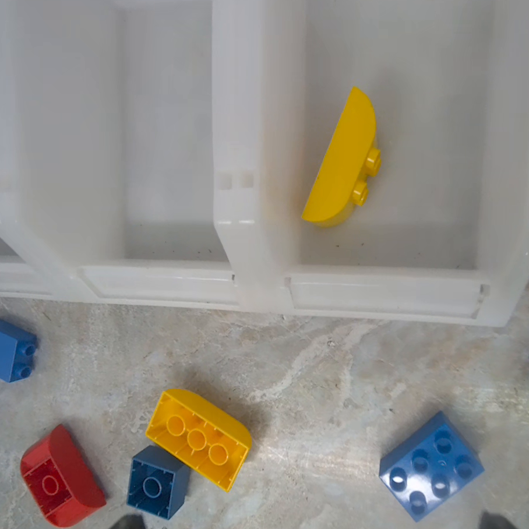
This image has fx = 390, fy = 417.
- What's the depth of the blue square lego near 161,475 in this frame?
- roughly 25.5 centimeters
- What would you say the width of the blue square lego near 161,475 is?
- roughly 3.8 centimeters
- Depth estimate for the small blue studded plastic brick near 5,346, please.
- roughly 27.5 centimeters
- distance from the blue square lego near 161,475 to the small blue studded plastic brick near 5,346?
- roughly 14.1 centimeters
